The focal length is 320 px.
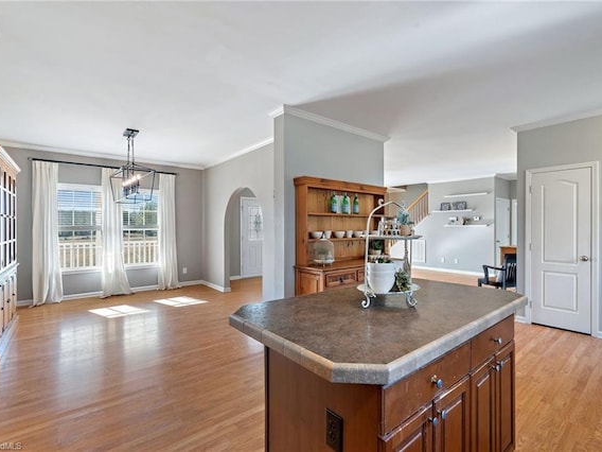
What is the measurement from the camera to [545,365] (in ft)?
9.70

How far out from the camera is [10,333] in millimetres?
4106

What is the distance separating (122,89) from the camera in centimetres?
326

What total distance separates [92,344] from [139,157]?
3930mm

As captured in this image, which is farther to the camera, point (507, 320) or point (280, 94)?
point (280, 94)

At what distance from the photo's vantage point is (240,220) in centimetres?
814

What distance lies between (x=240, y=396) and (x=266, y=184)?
11.2 ft

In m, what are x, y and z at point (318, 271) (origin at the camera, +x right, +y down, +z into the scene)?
(0.20, 0.49, 3.46)

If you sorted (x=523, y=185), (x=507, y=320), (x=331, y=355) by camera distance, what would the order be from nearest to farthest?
1. (x=331, y=355)
2. (x=507, y=320)
3. (x=523, y=185)

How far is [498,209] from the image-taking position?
8.22m

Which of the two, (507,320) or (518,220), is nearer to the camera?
(507,320)

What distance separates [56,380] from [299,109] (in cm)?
357

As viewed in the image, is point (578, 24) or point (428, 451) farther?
point (578, 24)

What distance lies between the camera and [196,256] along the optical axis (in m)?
7.40

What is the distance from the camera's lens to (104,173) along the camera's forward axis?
20.4ft

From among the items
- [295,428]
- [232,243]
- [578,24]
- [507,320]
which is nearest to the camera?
[295,428]

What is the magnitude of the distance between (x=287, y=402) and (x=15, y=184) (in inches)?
219

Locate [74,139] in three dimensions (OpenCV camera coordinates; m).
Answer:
(-3.54, -1.36, 5.19)

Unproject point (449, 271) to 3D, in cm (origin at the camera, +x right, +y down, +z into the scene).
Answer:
(431, 130, 901)

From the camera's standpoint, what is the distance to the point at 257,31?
2268mm

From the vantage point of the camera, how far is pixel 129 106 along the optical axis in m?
3.73

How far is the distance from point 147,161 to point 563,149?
706 centimetres

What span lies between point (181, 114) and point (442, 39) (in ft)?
9.83
